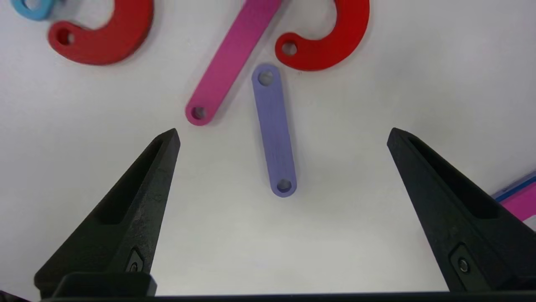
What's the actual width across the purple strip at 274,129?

0.018 m, roughly.

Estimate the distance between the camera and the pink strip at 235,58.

I'd say 0.167 m.

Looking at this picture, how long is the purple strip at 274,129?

It comes to about 0.089 m.

